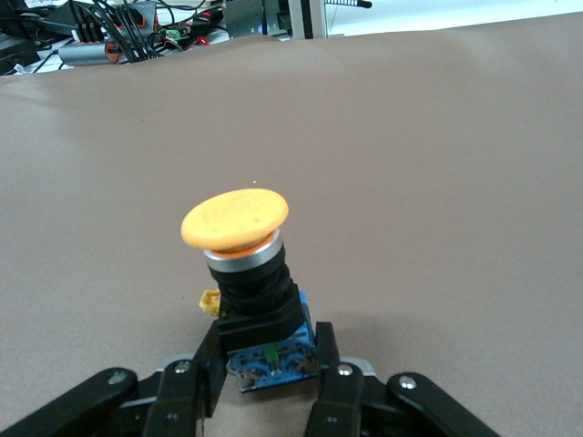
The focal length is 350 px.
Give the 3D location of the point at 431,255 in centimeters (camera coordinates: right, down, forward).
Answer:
(7.6, 1.8, 19.6)

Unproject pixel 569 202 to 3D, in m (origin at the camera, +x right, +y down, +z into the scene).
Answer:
(0.164, -0.012, 0.208)

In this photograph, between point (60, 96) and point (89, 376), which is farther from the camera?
point (60, 96)

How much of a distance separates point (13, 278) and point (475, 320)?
0.915ft

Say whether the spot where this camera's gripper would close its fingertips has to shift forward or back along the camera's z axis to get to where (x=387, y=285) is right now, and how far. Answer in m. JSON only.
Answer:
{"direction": "forward", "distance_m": 0.022}

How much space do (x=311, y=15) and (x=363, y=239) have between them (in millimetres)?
408

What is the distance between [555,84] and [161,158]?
353 mm

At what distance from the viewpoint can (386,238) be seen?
20.9 centimetres

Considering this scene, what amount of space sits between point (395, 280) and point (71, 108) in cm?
44.7

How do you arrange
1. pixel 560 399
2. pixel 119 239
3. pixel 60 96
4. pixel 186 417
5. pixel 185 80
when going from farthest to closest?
pixel 60 96
pixel 185 80
pixel 119 239
pixel 560 399
pixel 186 417

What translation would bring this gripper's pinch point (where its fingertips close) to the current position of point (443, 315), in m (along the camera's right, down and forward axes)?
(0.082, -0.017, 0.005)

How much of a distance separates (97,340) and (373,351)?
0.144 m

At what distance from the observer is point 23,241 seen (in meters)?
0.258

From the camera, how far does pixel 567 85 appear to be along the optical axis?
302 millimetres

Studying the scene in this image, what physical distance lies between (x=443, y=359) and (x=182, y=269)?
15.0 centimetres

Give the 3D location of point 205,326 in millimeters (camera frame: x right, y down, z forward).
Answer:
(-47, 54, 184)

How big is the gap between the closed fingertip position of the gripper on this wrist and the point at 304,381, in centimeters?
1.9

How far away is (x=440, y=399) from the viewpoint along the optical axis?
0.333ft

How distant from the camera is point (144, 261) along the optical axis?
22.5 cm

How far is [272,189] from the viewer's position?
25.9 centimetres

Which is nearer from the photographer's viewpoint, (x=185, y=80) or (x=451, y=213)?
(x=451, y=213)

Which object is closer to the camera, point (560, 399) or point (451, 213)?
point (560, 399)

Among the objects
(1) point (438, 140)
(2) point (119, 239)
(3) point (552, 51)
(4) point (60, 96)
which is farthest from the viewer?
(4) point (60, 96)

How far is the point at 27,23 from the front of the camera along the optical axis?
2.491ft

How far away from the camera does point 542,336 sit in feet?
0.509

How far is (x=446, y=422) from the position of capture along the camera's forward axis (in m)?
0.091

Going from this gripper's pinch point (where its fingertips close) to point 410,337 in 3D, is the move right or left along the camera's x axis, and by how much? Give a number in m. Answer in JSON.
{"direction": "right", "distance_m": 0.064}
